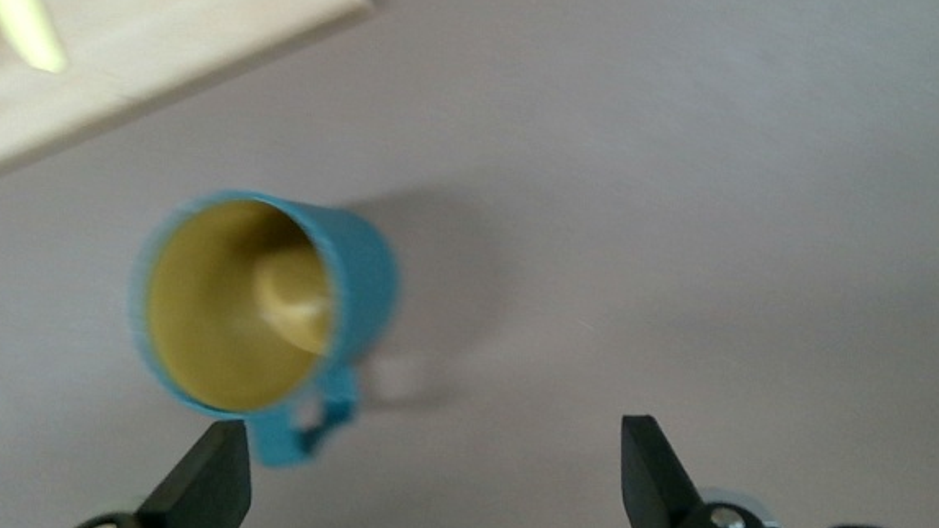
<question>I need to center on the cup. Shift left or right?</question>
<answer>left</answer>
<question>I need to center on the handle @ [282, 445]. Shift left or right?</question>
<answer>left</answer>
<question>Along the approach direction, how far is the cup past the fingertips? (Unit: metres) Just the number.</question>
<answer>0.149</answer>
<question>How far forward along the approach axis does the handle @ [282, 445] sit relative to the gripper's fingertips? (Unit: metres) Just the number.</question>
<answer>0.079</answer>
